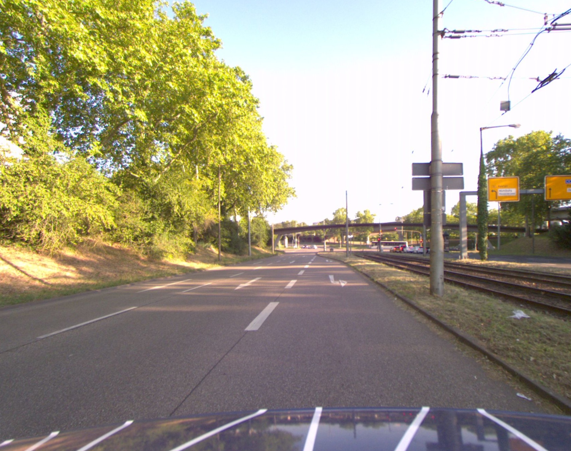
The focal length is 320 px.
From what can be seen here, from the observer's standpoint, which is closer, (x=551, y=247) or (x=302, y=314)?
(x=302, y=314)

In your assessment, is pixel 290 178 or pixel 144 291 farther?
pixel 290 178

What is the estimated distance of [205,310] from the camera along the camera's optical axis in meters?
8.91

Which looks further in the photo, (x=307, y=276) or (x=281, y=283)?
(x=307, y=276)

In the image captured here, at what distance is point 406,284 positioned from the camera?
35.9 ft

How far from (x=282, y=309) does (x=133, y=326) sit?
351cm

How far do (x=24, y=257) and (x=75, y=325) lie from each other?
442 inches

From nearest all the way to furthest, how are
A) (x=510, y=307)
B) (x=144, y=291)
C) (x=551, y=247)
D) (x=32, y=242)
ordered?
(x=510, y=307), (x=144, y=291), (x=32, y=242), (x=551, y=247)

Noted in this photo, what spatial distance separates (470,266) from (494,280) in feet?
26.6

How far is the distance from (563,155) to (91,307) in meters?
47.1

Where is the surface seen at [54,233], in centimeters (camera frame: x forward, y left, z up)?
(1639, 1083, -47)

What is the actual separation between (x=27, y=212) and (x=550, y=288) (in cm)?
2322

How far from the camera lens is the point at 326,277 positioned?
1603 centimetres

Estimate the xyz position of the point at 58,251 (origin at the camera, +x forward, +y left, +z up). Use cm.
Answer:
(1625, 1063, -132)

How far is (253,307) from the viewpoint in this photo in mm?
8927

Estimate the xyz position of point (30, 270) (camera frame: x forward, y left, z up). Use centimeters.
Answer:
(1505, 1102, -206)

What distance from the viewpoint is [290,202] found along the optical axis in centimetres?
6831

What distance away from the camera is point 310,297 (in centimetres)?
997

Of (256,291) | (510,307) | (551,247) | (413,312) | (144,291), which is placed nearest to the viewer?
(413,312)

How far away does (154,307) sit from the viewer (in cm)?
982

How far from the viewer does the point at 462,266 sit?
21183mm

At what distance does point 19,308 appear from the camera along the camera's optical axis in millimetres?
10275

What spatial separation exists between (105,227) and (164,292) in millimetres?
8152
